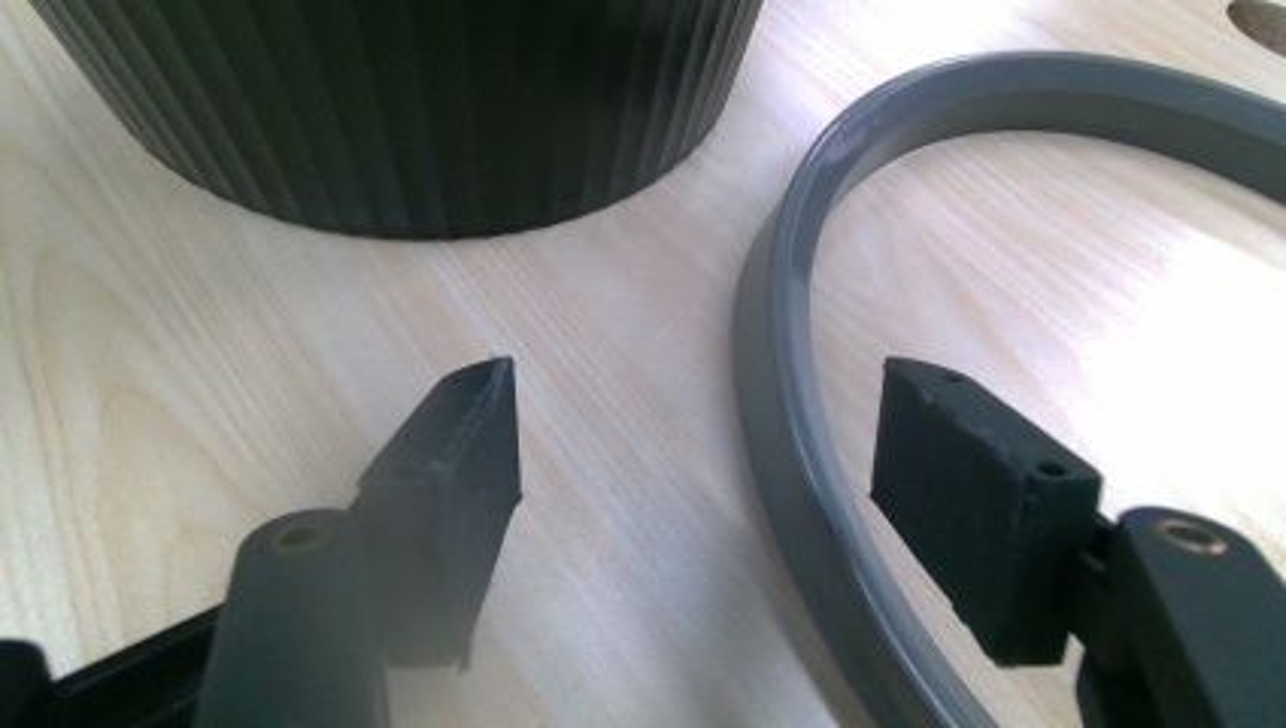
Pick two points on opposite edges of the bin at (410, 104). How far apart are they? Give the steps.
Actual span ≈ 15.3 cm
Edges: (119, 119), (714, 119)
Apparent span = 714 - 119 = 595 px
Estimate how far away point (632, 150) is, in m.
0.169
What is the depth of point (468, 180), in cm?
15.3
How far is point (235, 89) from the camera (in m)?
0.131
